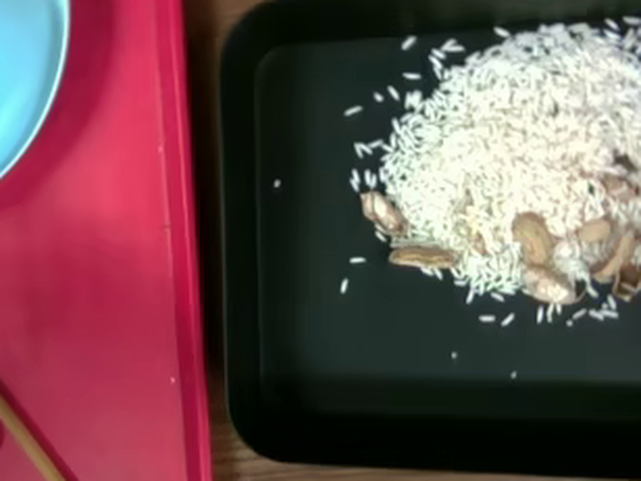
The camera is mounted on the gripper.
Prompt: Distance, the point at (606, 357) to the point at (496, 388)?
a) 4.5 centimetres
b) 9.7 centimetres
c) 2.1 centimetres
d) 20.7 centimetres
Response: a

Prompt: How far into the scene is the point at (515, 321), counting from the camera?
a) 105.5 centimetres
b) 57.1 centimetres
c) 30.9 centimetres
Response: c

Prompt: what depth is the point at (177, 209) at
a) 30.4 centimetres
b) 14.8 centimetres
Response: a

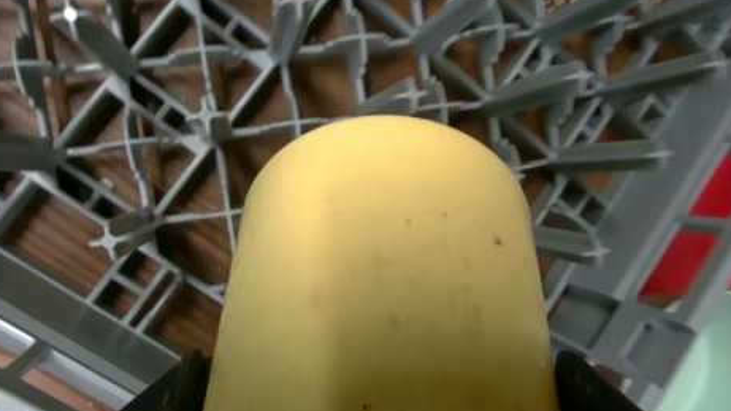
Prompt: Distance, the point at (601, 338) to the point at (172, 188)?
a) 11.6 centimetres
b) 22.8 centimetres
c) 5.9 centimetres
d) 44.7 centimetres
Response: b

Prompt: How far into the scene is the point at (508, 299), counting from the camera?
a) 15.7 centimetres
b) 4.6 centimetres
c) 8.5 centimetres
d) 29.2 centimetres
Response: c

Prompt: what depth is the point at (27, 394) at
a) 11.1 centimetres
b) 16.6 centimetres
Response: b

